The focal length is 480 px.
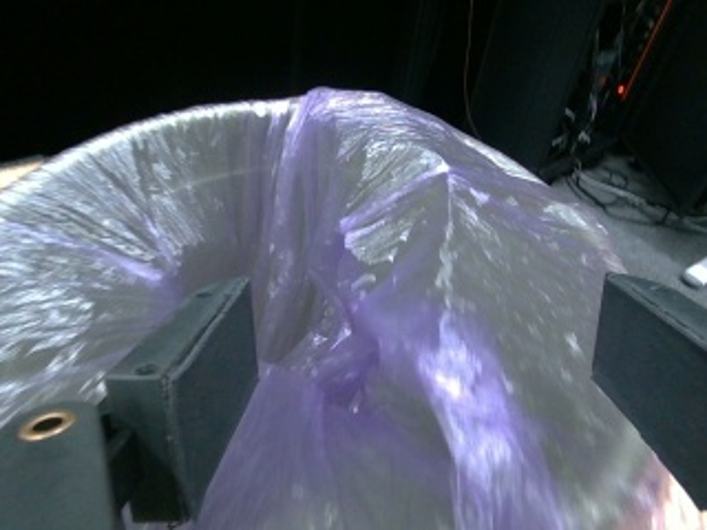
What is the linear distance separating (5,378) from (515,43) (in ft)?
5.255

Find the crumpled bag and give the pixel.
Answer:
(403,288)

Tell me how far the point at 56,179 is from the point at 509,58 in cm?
155.8

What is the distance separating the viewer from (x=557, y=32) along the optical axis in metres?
1.360

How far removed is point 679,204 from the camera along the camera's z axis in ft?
5.117

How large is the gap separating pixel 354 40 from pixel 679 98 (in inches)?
43.87

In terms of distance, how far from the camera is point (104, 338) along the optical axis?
0.473ft

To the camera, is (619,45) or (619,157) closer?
(619,45)

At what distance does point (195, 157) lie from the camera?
0.701 ft

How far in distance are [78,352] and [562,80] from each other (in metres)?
1.597

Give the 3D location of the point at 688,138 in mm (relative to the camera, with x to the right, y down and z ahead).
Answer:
(1112, -422, 1517)

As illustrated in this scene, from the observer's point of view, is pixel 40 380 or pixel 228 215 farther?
pixel 228 215

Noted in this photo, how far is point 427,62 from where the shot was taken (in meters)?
1.544

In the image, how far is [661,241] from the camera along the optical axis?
5.295 feet

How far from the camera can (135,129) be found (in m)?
0.202

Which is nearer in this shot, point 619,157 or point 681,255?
point 681,255

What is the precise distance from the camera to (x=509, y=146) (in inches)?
64.93

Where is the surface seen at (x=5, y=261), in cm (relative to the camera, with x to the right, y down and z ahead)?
(-10.3, -0.1, 14.9)
